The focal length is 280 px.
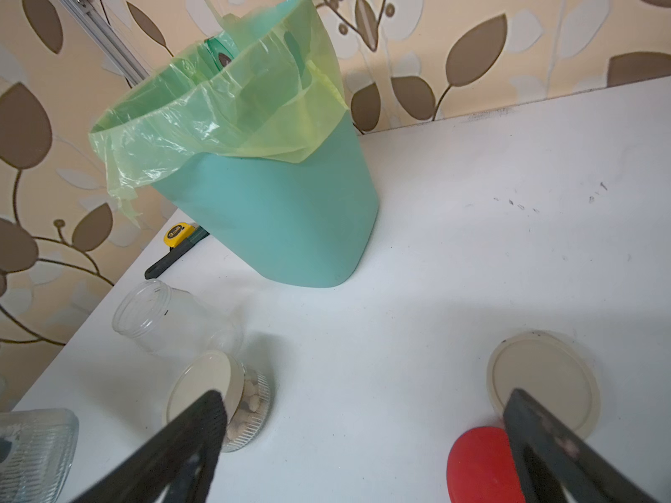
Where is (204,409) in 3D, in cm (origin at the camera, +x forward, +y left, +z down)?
(9.0, 3.9, 4.4)

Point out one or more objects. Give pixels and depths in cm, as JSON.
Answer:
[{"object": "loose beige lid", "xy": [544, 382], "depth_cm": 22.0}, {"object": "moldy peanuts", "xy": [250, 403], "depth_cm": 31.0}, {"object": "white bench", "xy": [518, 218], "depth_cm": 33.1}, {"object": "red lid", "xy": [479, 465], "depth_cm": 19.8}]

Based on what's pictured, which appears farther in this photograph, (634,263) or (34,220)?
(34,220)

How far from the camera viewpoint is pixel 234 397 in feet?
0.950

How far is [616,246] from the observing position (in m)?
0.264

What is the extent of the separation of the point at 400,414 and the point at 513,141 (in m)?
0.399

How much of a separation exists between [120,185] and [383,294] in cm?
28.2

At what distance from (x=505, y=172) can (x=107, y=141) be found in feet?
1.469

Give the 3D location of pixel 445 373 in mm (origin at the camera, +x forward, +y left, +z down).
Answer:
(271, -110, 112)

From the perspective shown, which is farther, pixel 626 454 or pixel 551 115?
pixel 551 115

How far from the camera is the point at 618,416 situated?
19.9 centimetres

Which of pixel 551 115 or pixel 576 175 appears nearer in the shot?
pixel 576 175

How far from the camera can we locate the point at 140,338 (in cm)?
32.6

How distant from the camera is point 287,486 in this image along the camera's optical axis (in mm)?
282

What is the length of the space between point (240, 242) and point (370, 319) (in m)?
0.175

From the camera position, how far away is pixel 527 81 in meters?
0.448

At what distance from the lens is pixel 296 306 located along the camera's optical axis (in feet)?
1.344

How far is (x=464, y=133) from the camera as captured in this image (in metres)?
0.470
